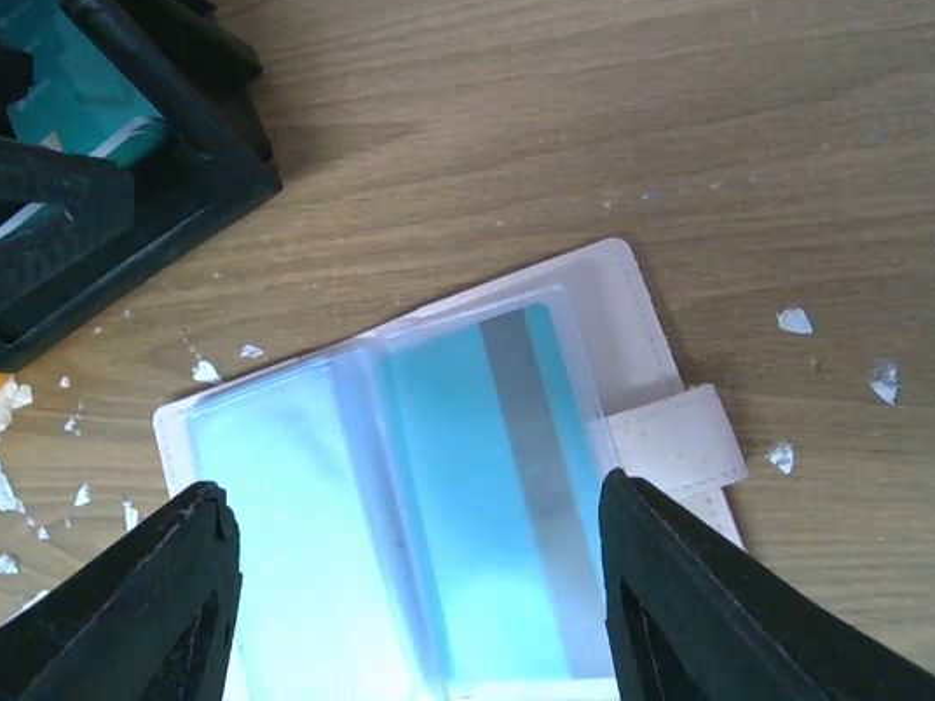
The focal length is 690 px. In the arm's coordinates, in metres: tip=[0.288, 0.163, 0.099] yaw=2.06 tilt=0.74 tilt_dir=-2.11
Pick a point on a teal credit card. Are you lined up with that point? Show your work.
Teal credit card: at (496, 483)
Going straight down, the gripper lands at: (551, 467)
Gap right in the image ≈ -0.015 m
Gap up in the image ≈ -0.005 m
Image right, in the arm's axes = (cos(yaw), sin(yaw)) = (cos(2.06), sin(2.06)) = (-0.470, 0.883)
Image up, in the arm's axes = (-sin(yaw), cos(yaw)) = (-0.883, -0.470)
Move = gap right × image right + gap up × image up = -0.015 × (-0.470, 0.883) + (-0.005) × (-0.883, -0.470) = (0.011, -0.011) m
New position = tip + move = (0.288, 0.163) + (0.011, -0.011) = (0.299, 0.152) m
Distance to move = √(0.011² + (-0.011)²) = 0.016 m
Lined up (within 0.02 m)? 0.016 < 0.02, so yes
